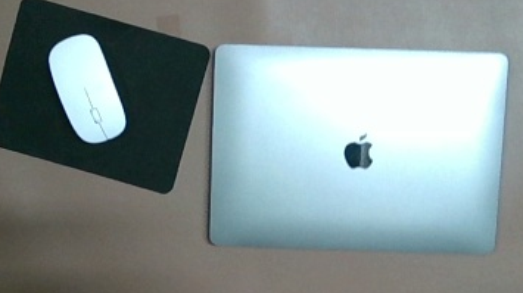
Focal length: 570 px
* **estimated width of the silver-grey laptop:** 210 mm.
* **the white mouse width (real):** 55 mm.
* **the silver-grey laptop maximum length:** 302 mm.
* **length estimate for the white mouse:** 112 mm.
